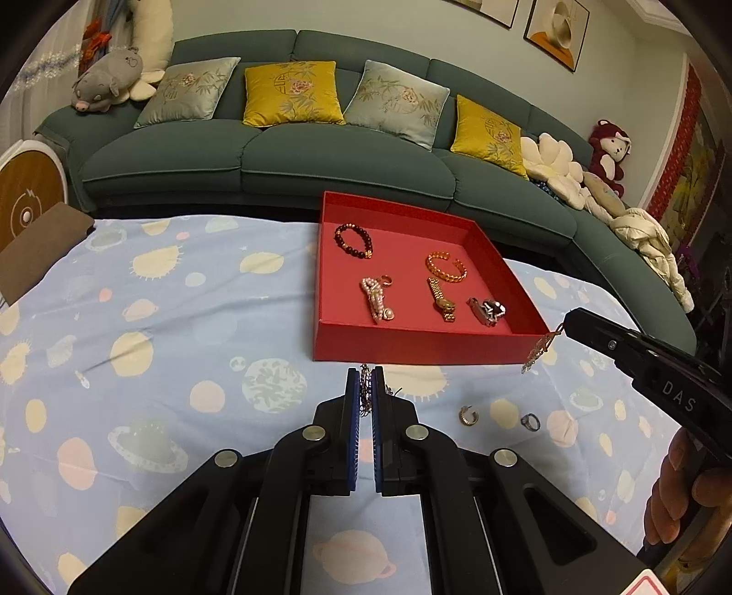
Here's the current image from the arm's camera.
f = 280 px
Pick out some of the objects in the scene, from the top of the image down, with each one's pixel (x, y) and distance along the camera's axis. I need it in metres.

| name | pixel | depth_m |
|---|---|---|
| yellow pillow | [297, 91] | 0.880 |
| yellow pillow | [482, 134] | 1.075 |
| green sofa | [221, 160] | 0.694 |
| red box | [402, 236] | 0.415 |
| gold wristwatch | [446, 307] | 0.306 |
| ring | [531, 422] | 0.229 |

